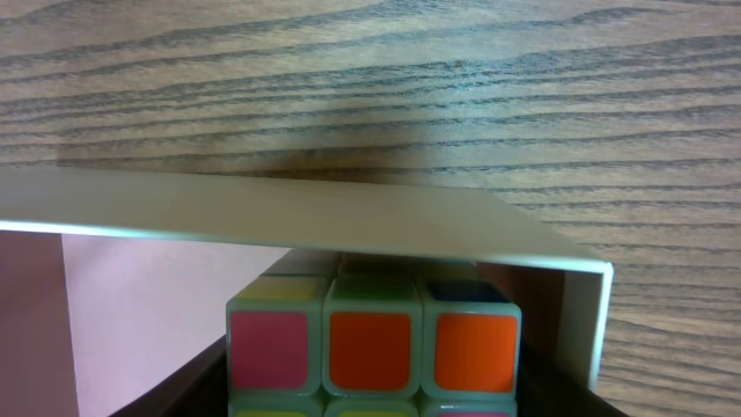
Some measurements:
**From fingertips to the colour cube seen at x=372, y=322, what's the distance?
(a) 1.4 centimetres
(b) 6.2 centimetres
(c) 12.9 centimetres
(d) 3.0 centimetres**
d

